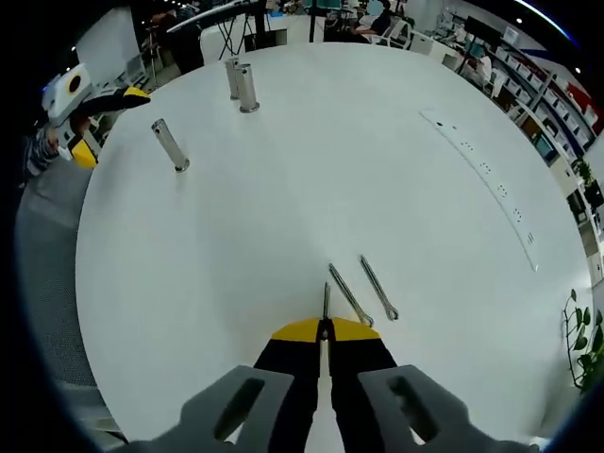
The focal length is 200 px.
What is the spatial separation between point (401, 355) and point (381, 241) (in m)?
0.089

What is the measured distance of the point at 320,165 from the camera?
17.7 centimetres

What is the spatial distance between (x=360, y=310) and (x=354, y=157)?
139mm

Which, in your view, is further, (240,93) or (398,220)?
(240,93)

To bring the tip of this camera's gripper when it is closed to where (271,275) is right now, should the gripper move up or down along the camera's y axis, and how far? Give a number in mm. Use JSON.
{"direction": "up", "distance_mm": 31}

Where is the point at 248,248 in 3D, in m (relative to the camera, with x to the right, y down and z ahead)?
(-0.048, 0.013, 0.142)

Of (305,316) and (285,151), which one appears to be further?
(285,151)

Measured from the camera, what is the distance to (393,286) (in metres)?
0.135

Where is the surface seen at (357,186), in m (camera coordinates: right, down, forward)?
(0.038, -0.039, 0.169)

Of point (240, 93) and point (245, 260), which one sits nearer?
point (245, 260)

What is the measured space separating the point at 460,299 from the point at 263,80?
0.394 m

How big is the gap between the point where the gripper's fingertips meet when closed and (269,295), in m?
0.039

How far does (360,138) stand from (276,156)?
91 millimetres

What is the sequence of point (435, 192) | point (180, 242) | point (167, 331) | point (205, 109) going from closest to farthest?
point (167, 331)
point (180, 242)
point (435, 192)
point (205, 109)

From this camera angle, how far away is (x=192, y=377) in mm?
98

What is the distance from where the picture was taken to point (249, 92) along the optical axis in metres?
0.187

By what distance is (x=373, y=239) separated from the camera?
5.89 inches

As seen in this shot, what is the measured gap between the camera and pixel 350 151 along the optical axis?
0.613ft

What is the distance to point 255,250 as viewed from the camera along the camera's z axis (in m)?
0.142

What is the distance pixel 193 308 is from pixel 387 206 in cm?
17.5

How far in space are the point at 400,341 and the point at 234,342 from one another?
0.116 meters

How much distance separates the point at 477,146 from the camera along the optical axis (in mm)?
223

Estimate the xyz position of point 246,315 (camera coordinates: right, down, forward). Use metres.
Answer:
(-0.046, 0.058, 0.123)

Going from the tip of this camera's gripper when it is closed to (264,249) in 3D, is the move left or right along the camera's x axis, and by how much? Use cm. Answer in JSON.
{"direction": "left", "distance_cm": 4.0}

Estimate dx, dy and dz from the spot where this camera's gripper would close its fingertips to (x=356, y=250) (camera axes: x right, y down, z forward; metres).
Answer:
(0.027, -0.047, 0.020)

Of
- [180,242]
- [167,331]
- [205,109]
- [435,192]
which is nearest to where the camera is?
[167,331]

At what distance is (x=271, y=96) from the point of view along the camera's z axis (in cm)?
23.0
